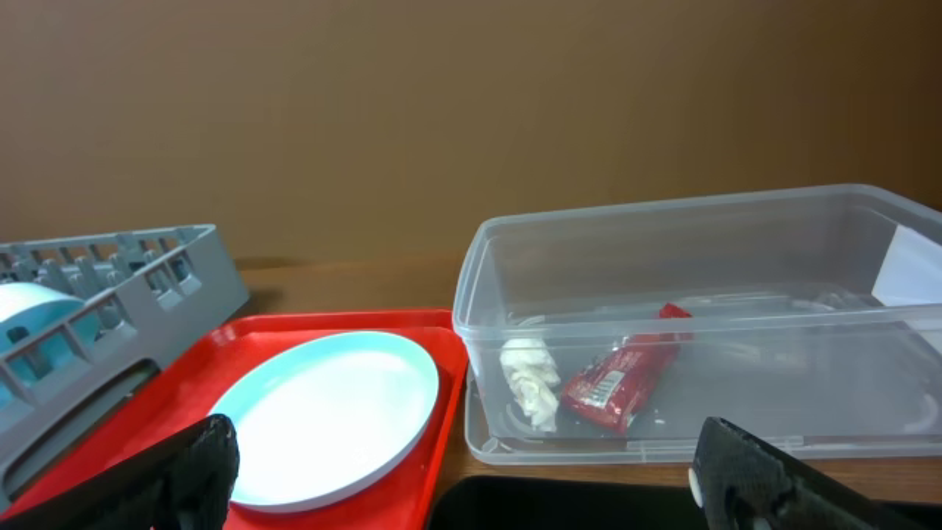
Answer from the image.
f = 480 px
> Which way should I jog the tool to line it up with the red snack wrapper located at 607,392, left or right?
The answer is right.
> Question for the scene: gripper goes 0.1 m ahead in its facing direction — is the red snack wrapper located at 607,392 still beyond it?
yes
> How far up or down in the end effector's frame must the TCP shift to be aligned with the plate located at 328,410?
The gripper's vertical error to the plate located at 328,410, expressed in its own frame, is 0.196 m down.
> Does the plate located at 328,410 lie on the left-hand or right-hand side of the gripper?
left
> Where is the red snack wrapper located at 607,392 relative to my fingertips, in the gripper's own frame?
Move 0.084 m right, 0.119 m down and 0.158 m forward.
